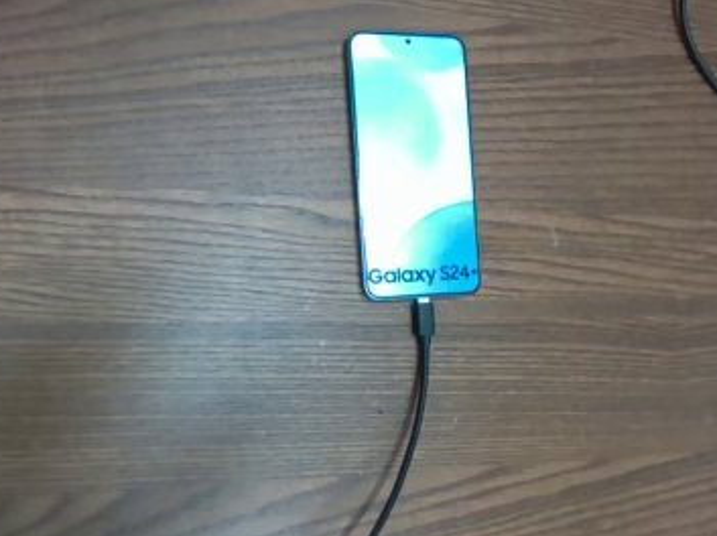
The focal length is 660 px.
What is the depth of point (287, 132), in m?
0.382
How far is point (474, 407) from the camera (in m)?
0.416
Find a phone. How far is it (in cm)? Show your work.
Pixel: (411, 92)
Edge pixels: (405, 34), (422, 295)
Span in the image = √((422 − 405)² + (295 − 34)²) = 262 px
Physical span ≈ 15.5 cm
Distance from the camera = focal length × physical span / span in the image = 660 × 15.5 / 262 = 39.0 cm
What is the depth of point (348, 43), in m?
0.386
